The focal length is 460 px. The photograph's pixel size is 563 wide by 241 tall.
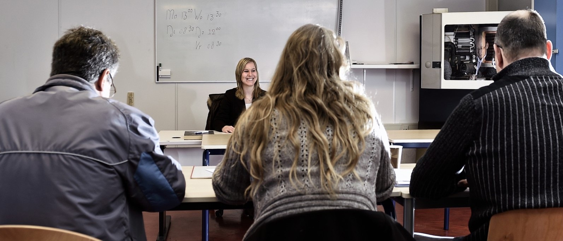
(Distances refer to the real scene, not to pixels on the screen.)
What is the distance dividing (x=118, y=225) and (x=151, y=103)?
3837 millimetres

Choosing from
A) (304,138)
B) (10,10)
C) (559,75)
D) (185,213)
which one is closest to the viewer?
(304,138)

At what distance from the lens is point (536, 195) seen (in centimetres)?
135

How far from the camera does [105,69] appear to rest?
1.61 meters

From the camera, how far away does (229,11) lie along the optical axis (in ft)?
16.6

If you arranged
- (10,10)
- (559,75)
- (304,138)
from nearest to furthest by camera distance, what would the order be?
(304,138)
(559,75)
(10,10)

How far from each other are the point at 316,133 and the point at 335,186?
15cm

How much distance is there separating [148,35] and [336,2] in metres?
2.12

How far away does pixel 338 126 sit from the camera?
1235 mm

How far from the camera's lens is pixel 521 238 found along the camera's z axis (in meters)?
1.28

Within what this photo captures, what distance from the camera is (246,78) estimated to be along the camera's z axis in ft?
13.6

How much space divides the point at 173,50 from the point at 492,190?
4.16 meters

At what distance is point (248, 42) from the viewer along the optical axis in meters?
5.14

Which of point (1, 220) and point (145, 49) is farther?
point (145, 49)

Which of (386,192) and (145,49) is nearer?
(386,192)

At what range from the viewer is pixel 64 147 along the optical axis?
1311mm

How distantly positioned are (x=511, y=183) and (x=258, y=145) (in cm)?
76

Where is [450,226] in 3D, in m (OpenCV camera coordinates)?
(1.28, 0.80, 3.51)

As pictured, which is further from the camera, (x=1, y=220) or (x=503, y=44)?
(x=503, y=44)

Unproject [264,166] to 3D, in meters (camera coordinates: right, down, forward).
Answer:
(-0.05, 0.12, 1.25)

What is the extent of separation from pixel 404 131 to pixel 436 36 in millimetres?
1404

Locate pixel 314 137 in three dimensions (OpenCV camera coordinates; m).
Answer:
(0.09, 0.04, 1.21)

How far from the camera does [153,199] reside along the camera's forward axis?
4.92 ft
